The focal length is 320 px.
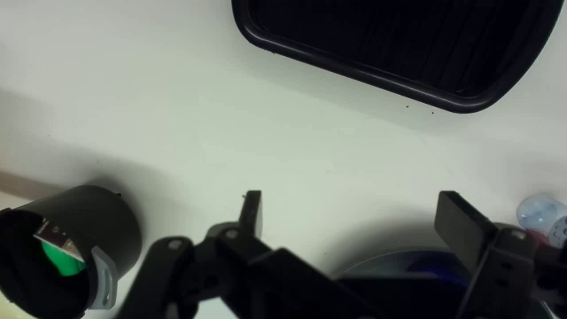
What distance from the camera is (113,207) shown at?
1.099 feet

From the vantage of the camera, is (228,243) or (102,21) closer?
(228,243)

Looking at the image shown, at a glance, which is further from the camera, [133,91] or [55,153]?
[55,153]

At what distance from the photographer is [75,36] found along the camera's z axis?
330 millimetres

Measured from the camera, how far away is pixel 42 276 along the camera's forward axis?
1.137 ft

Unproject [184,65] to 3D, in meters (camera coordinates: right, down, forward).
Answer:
(-0.100, -0.095, 0.323)

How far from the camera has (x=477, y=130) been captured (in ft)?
0.989

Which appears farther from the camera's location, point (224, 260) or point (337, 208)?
point (337, 208)

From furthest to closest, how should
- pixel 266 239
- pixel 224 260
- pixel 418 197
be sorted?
pixel 266 239
pixel 418 197
pixel 224 260

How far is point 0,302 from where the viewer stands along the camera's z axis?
418mm

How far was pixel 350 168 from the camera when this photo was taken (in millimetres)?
323

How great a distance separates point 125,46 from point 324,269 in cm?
30.9

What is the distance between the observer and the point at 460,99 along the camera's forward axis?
0.899ft

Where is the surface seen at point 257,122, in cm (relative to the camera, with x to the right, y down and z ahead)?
(-2.9, -3.9, 32.6)

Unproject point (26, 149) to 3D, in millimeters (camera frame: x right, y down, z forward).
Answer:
(-292, -13, 367)

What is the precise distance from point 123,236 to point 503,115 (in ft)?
1.254

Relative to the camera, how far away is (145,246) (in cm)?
37.4

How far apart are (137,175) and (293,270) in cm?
31.3

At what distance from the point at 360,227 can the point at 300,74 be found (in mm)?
167

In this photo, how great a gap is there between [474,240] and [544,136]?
240 mm

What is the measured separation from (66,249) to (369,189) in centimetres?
30.4

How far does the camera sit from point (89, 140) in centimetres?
35.4

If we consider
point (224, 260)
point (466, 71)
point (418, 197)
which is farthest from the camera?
point (418, 197)
